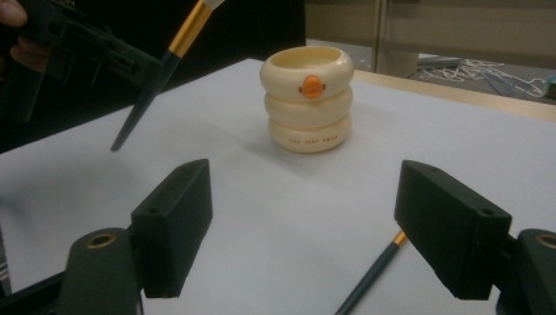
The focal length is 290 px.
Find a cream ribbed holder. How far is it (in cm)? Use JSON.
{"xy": [307, 71], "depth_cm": 27.6}
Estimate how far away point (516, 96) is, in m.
1.709
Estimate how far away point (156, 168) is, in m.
0.343
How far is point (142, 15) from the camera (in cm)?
77.7
